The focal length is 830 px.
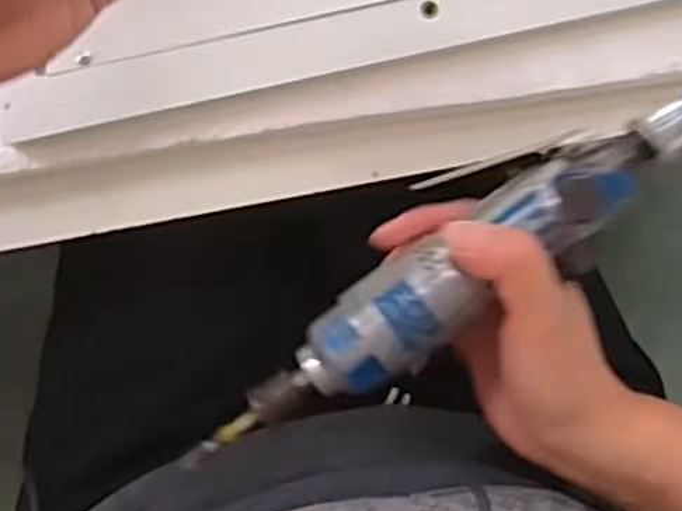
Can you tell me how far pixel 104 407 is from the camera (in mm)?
464

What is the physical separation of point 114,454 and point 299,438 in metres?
0.108

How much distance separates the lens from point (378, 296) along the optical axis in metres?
0.338

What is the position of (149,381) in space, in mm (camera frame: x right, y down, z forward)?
(-104, 68, 461)

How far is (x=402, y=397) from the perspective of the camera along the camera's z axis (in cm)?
43.4

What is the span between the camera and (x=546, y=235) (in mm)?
326

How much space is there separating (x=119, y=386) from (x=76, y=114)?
0.151m

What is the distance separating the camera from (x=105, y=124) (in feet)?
1.374

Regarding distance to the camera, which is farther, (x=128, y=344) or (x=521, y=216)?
(x=128, y=344)

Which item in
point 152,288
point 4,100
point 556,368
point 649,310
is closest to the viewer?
point 556,368

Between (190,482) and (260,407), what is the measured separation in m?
0.096

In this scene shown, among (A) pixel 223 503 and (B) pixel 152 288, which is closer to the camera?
(A) pixel 223 503

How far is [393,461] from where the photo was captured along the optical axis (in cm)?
39.6

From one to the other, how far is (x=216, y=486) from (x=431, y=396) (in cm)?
11.5

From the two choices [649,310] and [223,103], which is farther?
[649,310]

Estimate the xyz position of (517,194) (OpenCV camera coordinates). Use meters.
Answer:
(0.072, -0.025, 0.337)

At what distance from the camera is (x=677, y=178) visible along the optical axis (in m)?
1.261

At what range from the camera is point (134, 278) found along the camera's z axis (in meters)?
0.468

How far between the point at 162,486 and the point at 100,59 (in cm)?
21.5

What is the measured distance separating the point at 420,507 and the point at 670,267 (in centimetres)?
106.9

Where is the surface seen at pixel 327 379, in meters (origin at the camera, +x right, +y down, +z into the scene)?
(-0.005, 0.051, 0.344)

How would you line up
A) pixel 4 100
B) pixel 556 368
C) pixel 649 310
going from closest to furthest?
pixel 556 368, pixel 4 100, pixel 649 310

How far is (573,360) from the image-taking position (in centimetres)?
32.6
